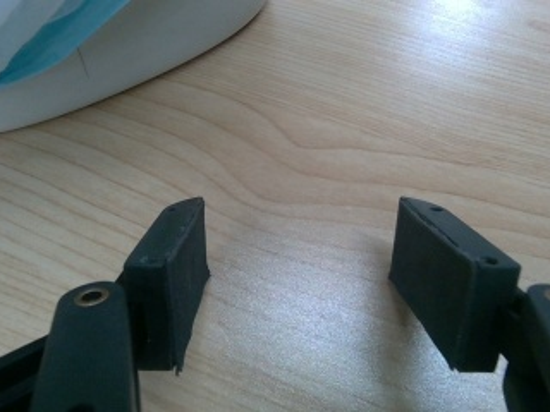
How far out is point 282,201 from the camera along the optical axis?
12.1cm

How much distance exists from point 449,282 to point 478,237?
0.011 m

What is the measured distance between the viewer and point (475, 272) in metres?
0.065

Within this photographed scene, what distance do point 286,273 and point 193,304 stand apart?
0.034 m

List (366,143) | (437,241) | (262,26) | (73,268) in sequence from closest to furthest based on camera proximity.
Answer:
(437,241)
(73,268)
(366,143)
(262,26)

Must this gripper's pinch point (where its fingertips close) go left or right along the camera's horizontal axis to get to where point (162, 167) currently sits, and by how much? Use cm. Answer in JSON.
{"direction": "left", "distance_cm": 4.5}

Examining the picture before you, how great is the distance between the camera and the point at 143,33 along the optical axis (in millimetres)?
132

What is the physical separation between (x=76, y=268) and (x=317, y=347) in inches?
2.88

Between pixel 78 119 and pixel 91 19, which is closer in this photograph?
pixel 91 19

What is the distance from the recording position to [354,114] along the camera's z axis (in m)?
0.141

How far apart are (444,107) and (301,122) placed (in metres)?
0.055

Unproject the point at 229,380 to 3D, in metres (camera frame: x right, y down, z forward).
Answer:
(-0.012, 0.044, 0.094)

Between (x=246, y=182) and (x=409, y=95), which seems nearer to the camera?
(x=246, y=182)

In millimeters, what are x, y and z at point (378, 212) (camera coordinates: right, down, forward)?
(33, 2, 120)

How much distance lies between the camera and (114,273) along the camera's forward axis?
10.9 centimetres

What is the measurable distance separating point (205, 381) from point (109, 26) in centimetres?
11.6

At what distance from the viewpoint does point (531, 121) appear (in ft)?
0.458

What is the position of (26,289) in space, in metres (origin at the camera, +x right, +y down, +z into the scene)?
(-0.071, 0.024, 0.105)

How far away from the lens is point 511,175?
0.417 ft

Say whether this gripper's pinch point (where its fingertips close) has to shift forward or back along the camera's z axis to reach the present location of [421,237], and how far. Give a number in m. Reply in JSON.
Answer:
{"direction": "back", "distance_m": 0.031}

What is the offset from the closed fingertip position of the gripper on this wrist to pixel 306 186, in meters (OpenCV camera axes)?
(0.004, -0.013, 0.012)

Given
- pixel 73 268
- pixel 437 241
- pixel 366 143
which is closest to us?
pixel 437 241

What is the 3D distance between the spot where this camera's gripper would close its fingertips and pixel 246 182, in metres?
0.025

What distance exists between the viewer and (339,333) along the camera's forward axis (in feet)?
0.332

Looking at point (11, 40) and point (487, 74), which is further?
point (487, 74)

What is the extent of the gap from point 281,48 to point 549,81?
0.109 meters

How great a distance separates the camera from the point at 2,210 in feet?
0.391
